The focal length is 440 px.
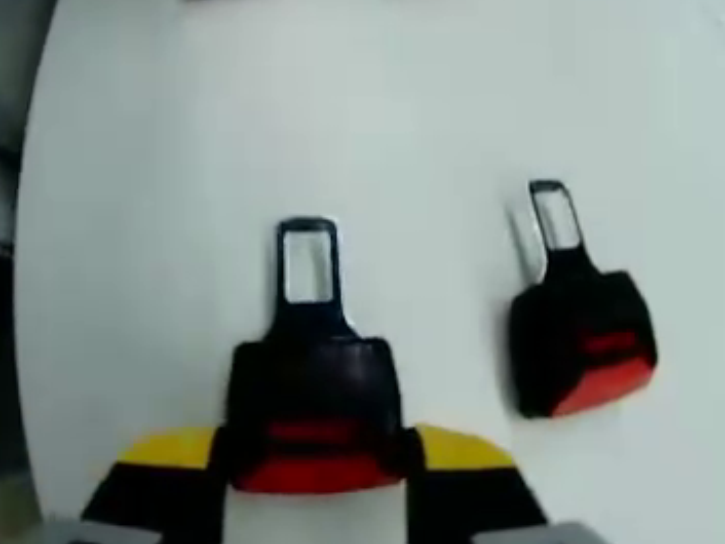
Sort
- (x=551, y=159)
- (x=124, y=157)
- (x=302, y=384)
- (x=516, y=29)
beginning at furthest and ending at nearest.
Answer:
(x=516, y=29) > (x=551, y=159) > (x=124, y=157) > (x=302, y=384)

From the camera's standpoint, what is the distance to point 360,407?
0.380 ft

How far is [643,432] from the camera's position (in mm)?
146

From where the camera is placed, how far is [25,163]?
0.153 m

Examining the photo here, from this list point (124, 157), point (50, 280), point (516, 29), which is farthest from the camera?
point (516, 29)

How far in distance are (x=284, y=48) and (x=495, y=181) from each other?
117 mm

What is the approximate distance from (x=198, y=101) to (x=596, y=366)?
0.187 meters

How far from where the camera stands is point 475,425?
14.2cm

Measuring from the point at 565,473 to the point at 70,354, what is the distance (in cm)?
19.0

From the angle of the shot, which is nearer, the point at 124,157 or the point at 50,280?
the point at 50,280

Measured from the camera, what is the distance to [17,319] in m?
0.132

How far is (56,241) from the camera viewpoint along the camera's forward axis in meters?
0.144

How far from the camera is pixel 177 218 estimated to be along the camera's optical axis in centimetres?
15.3

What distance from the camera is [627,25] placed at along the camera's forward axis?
0.232 m

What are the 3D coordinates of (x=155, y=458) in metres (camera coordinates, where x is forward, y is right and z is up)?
(0.082, -0.044, -0.042)

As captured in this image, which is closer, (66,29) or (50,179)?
(50,179)

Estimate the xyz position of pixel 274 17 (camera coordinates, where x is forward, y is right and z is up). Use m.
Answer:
(0.193, -0.042, 0.132)

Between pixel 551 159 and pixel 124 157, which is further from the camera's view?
pixel 551 159

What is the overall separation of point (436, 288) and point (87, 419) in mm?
135

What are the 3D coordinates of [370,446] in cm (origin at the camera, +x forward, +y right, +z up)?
(11.2, 0.3, -4.7)

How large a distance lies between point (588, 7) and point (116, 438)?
0.360 metres

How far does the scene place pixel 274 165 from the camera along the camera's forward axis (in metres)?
0.165

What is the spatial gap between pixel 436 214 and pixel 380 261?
3.0cm
